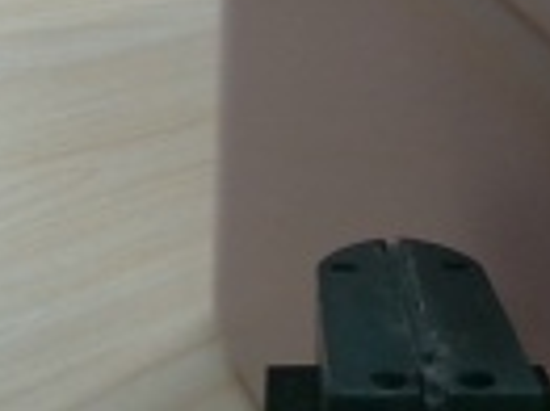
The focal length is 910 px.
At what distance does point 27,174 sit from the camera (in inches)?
9.65

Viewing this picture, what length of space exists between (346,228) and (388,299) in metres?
0.048

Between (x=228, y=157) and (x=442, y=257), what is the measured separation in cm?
7.7

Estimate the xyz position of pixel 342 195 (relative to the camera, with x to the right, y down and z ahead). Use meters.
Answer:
(0.010, -0.001, 0.137)

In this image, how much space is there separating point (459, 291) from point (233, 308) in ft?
0.351

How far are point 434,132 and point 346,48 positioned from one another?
0.065ft

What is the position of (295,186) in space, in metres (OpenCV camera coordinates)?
(0.004, -0.003, 0.156)

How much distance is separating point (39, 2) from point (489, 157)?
238mm

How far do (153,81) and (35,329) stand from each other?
0.096 metres

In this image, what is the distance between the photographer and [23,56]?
281mm

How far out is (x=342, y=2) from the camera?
4.35 inches

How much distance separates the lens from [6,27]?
0.953 feet

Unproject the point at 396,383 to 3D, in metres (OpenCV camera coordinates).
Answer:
(0.011, 0.016, 0.081)

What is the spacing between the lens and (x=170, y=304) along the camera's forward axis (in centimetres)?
21.8

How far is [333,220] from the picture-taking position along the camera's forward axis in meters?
0.145

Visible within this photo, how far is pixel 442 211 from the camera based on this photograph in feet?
0.355

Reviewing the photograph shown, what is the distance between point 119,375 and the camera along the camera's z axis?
0.664 ft

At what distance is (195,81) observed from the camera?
0.280 metres
